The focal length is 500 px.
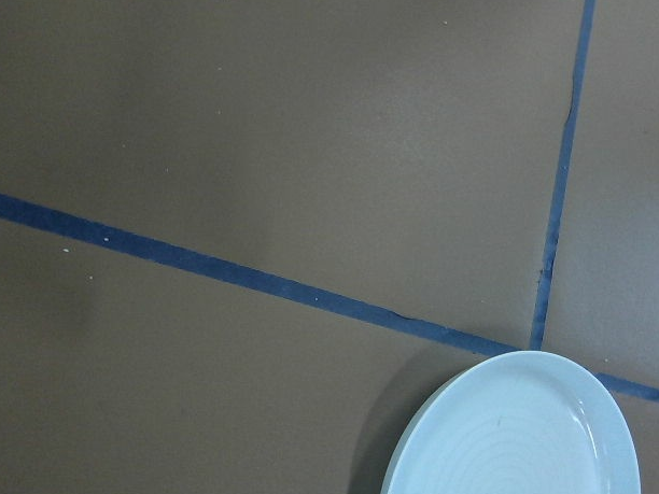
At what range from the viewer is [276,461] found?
0.24 metres

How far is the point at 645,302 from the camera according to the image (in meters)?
0.35

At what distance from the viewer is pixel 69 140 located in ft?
0.72

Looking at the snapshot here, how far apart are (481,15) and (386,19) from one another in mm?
71

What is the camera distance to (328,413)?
25.6 cm

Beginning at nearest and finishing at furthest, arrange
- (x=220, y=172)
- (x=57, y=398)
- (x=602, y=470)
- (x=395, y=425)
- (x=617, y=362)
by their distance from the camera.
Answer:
(x=57, y=398)
(x=220, y=172)
(x=395, y=425)
(x=602, y=470)
(x=617, y=362)

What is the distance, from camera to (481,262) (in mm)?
301

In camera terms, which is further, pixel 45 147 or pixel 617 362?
pixel 617 362

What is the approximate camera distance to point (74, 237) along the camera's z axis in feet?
0.71

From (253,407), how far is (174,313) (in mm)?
59

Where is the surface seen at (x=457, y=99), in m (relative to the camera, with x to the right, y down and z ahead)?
(0.077, -0.089, 0.302)

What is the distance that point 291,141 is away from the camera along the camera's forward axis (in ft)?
0.85

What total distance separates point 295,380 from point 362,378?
3.7 cm

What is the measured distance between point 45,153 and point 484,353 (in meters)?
0.25

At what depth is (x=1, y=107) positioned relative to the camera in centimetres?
21.1

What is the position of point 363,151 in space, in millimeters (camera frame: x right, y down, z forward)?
(19, -53, 275)

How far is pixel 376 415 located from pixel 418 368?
0.04m

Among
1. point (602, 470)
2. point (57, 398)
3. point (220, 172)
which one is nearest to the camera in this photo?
point (57, 398)

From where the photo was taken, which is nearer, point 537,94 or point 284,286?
point 284,286

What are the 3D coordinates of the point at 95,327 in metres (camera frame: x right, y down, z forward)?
(-0.101, 0.035, 0.217)

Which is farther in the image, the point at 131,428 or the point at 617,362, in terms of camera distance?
the point at 617,362

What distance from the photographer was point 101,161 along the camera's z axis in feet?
0.73

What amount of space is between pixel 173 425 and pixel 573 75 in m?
0.33
